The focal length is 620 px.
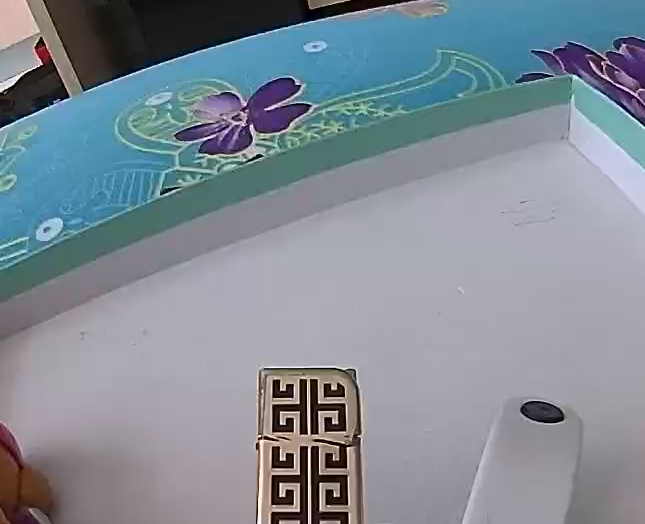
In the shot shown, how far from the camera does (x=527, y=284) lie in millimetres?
197

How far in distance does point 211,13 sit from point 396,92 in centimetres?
100.1

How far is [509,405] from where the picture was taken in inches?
4.92

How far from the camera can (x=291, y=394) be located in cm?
12.0

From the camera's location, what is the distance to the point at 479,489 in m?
0.10

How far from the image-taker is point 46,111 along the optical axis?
361mm

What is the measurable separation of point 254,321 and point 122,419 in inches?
2.17

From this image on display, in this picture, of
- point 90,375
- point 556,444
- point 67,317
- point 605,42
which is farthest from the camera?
point 605,42

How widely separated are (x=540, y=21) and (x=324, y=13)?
40.89 inches

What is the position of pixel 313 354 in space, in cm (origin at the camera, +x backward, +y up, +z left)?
(-19.2, -2.9, 0.3)

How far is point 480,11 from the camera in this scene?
34.4 cm

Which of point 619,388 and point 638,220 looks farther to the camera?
point 638,220

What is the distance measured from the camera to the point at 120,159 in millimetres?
299

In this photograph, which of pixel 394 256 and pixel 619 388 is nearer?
pixel 619 388

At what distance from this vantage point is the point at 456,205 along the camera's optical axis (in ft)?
0.75

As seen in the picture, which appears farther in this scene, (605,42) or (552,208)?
(605,42)

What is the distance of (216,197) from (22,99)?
96.8cm

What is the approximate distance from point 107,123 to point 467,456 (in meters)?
0.27

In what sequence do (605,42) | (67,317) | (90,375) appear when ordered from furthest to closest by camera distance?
(605,42) → (67,317) → (90,375)

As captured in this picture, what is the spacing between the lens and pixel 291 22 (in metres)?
1.21

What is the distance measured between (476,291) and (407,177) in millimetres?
63

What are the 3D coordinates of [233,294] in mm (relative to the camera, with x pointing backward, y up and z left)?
(-218, -11, 32)

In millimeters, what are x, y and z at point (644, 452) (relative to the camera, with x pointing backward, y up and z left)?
(-147, -48, -90)
